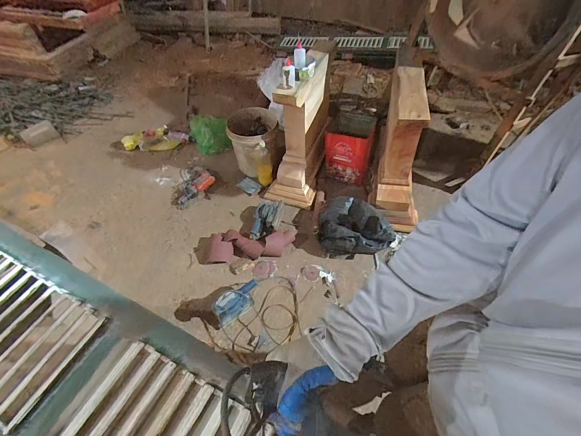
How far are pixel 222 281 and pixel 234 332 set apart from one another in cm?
26.6

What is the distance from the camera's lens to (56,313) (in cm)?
62.6

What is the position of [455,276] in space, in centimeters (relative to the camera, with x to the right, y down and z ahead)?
(18.0, 6.4, 31.4)

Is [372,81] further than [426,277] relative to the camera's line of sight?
Yes

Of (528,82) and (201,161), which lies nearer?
(528,82)

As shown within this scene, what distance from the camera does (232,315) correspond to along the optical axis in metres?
1.305

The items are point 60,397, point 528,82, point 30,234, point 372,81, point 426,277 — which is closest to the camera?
point 426,277

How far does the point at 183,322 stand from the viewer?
1330 mm

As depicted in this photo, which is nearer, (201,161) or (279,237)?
(279,237)

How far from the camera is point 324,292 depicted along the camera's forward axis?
4.552 feet

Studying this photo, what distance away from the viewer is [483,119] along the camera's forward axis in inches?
82.51

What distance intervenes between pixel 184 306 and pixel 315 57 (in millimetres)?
1348

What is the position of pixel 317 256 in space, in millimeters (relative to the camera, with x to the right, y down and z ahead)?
(139, 199, 1506)

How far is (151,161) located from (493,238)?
2146mm

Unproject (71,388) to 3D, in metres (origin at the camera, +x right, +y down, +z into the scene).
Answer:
(-0.405, 0.317, 0.536)

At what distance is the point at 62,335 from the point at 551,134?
0.834m

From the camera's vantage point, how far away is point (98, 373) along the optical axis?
1.804ft

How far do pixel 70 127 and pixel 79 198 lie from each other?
0.886 m

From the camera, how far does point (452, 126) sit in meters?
2.081

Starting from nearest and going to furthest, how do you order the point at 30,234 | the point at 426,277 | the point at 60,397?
the point at 426,277
the point at 60,397
the point at 30,234

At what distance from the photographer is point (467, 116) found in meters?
2.129

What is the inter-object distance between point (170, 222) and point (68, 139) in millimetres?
1374

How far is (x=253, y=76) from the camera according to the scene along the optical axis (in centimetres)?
257.1
